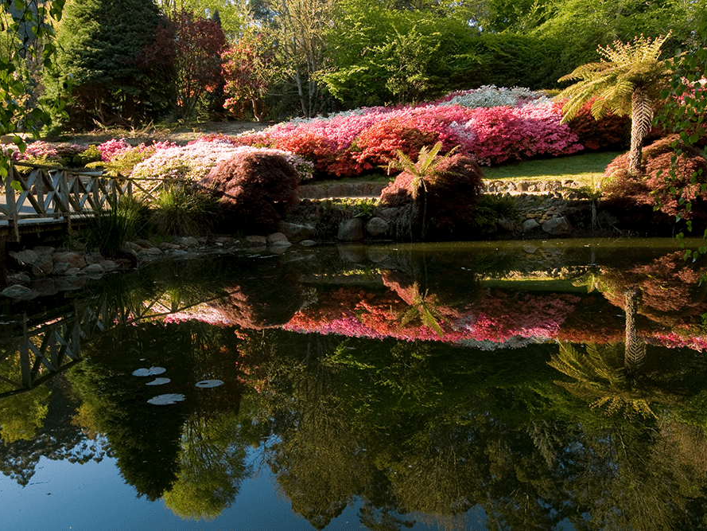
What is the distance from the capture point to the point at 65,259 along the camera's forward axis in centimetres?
815

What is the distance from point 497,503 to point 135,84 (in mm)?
25338

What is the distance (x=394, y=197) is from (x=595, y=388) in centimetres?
898

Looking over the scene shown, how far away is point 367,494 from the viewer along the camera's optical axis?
85.8 inches

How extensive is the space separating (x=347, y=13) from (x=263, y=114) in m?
5.53

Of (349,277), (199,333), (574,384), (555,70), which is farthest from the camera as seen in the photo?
(555,70)

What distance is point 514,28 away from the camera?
26772 millimetres

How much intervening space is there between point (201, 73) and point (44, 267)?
1771 centimetres

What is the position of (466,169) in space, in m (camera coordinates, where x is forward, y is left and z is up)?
(11.11, -2.14, 1.81)

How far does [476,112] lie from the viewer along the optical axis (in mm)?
14461

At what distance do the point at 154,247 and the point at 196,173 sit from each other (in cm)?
235

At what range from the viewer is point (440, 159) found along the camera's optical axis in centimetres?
1125

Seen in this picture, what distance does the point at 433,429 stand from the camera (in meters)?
2.69

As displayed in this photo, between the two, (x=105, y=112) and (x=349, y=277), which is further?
(x=105, y=112)

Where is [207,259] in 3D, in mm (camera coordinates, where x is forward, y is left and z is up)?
(9593, 2435, 92)

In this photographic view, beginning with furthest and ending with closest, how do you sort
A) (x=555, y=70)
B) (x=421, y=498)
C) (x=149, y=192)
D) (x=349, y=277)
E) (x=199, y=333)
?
(x=555, y=70) > (x=149, y=192) > (x=349, y=277) > (x=199, y=333) > (x=421, y=498)

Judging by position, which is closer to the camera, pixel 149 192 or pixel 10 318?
pixel 10 318

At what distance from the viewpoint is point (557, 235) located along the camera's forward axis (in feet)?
38.1

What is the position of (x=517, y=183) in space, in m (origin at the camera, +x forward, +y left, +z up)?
(12.51, -3.49, 1.75)

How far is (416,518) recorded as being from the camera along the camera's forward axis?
6.62 feet

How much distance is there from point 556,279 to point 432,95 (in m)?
15.6

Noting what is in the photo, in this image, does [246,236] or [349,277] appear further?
[246,236]

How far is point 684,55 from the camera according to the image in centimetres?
190
